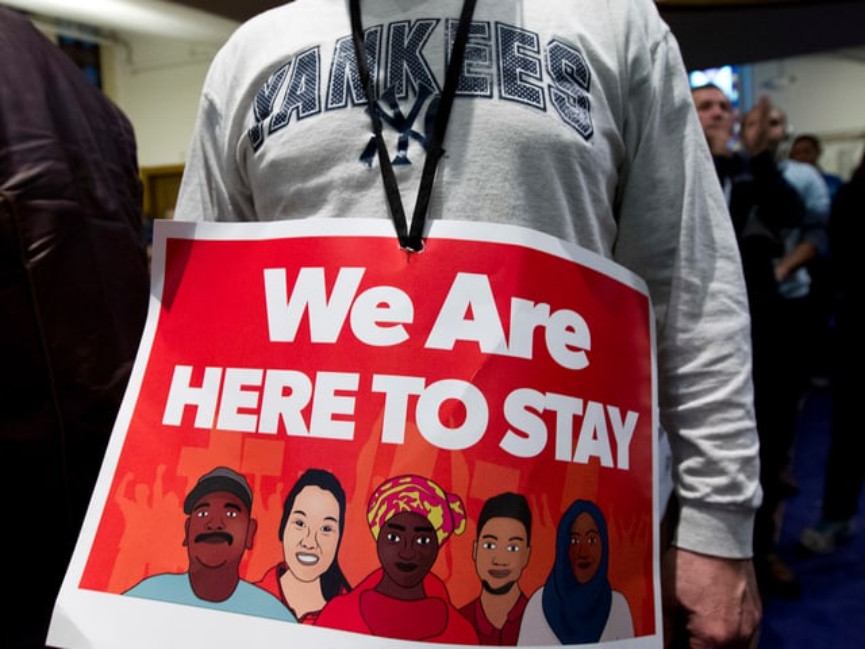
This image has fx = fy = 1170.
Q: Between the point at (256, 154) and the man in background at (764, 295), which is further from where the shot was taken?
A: man in background at (764, 295)
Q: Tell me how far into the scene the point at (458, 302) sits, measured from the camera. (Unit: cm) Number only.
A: 144.5
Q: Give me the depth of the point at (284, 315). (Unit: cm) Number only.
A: 149.3
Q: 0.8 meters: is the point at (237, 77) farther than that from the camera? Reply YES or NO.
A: YES
